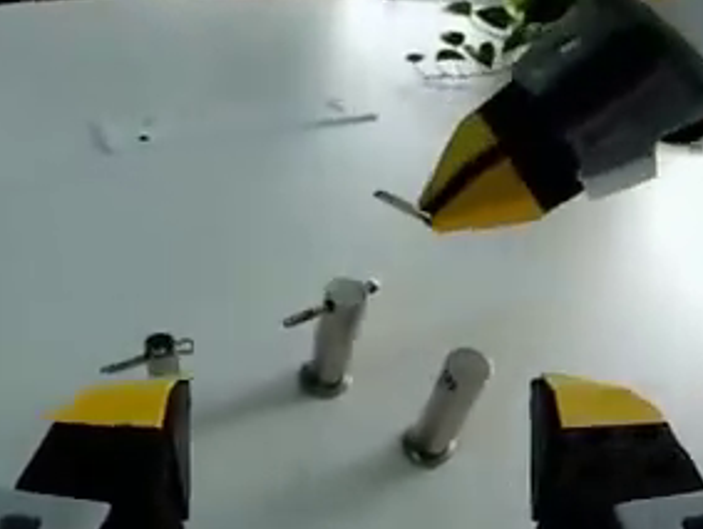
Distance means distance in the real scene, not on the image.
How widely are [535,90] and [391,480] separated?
0.186 metres

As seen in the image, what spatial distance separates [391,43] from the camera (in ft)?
2.806

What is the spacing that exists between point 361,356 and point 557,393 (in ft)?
0.651

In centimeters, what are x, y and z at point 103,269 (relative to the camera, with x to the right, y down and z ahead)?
(-15.3, 0.9, 30.2)

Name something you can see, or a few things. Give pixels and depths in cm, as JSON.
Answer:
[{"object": "pins", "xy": [334, 334], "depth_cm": 24.4}]

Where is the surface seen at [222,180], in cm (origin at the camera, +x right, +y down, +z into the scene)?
(-10.4, -6.6, 41.0)

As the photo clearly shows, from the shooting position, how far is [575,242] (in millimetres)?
431

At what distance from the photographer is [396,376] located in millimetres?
288

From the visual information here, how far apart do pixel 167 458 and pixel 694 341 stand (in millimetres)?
394

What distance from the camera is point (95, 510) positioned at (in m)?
0.067

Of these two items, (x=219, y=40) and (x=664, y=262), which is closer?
(x=664, y=262)

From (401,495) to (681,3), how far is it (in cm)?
22.8

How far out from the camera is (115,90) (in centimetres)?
50.5

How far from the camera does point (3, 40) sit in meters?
0.573

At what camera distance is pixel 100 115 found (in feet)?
1.491

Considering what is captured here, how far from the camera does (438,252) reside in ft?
1.271

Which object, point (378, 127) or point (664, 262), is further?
point (378, 127)

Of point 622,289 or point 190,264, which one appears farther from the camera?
point 622,289
